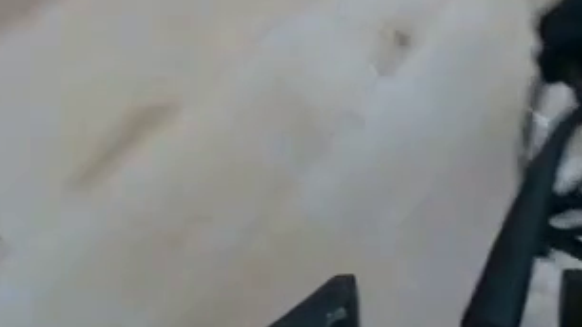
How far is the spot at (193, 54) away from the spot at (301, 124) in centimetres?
approximately 4.3 centimeters
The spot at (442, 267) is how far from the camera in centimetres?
approximately 23.4 centimeters
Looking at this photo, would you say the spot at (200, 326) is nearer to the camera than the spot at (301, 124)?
yep
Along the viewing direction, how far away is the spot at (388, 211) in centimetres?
approximately 22.9 centimeters
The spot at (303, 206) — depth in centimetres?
approximately 20.9 centimeters
